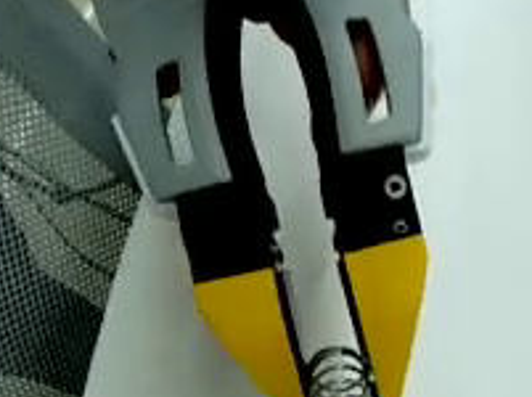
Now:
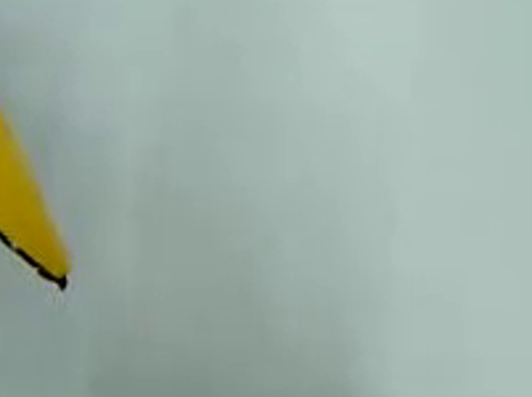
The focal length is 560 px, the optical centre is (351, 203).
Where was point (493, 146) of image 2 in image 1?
out of view
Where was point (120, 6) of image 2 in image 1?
[451, 28]
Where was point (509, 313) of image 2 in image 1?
out of view
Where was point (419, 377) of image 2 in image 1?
out of view
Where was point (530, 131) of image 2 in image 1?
out of view
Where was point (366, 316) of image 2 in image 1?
out of view
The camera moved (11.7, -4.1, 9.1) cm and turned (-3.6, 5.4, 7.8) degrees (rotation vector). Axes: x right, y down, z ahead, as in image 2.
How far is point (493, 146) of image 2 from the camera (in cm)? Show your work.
In image 1: out of view, so can't triangulate
Estimated depth ≈ 20.7 cm
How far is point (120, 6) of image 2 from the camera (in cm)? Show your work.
In image 1: (451, 28)
Lens distortion: too large to triangulate
Estimated depth ≈ 22.5 cm
